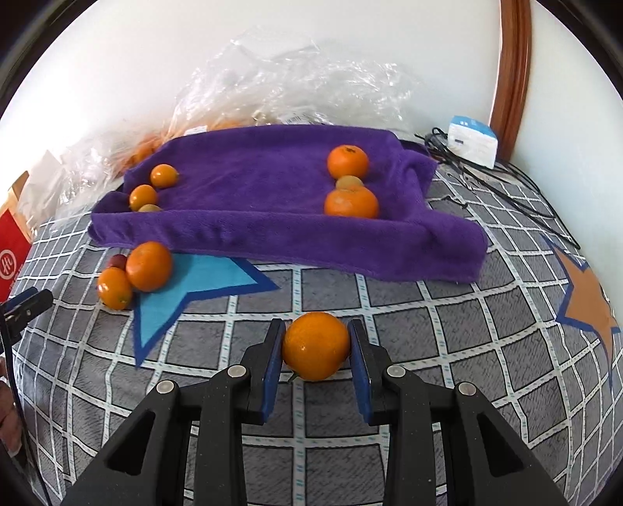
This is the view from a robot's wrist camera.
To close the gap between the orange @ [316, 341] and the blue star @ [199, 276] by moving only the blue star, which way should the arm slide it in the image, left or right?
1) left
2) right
2
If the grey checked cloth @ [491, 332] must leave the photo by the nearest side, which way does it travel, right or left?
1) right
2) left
1
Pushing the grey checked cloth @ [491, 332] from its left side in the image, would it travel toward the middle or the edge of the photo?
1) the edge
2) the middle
1
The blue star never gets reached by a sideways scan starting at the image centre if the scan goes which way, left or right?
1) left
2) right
2
